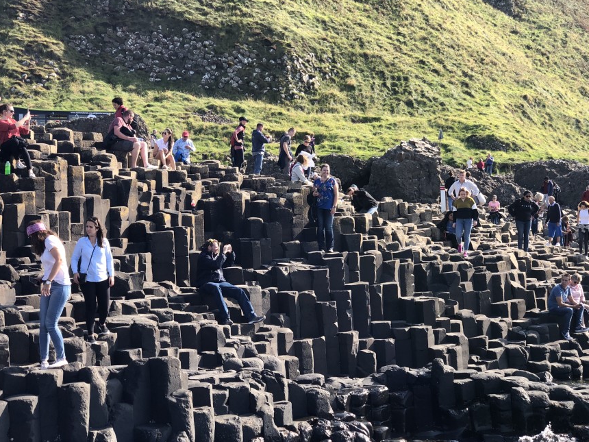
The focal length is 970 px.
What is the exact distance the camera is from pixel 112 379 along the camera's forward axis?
14.1m

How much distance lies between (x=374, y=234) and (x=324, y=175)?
235 cm

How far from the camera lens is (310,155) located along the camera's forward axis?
27084mm

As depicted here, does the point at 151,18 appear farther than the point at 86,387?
Yes

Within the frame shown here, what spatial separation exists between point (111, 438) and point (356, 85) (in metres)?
42.8

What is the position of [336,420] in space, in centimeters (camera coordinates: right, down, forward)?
(71, 338, 1645)

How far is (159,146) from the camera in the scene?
25019mm

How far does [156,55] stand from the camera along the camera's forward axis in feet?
172

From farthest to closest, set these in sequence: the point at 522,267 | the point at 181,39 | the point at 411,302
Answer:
the point at 181,39, the point at 522,267, the point at 411,302

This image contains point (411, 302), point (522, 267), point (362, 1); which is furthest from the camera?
point (362, 1)

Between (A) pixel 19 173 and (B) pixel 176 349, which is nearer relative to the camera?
(B) pixel 176 349

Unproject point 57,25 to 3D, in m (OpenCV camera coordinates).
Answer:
(-12.87, -10.62, 52.78)

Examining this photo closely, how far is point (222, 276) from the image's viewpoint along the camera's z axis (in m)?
18.5

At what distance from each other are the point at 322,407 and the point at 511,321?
780 centimetres

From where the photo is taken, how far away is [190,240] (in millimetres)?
20174

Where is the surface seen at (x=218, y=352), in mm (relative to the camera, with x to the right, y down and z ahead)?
(-1303, 2244, 16564)

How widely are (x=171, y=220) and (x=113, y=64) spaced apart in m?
33.3

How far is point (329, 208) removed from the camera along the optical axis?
21.0m

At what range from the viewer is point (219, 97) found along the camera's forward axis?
1988 inches

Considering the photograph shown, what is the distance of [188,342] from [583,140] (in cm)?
4989

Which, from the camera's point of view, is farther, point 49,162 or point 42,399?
point 49,162

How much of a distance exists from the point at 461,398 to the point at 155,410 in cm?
613

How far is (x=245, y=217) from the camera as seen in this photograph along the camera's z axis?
2141 centimetres
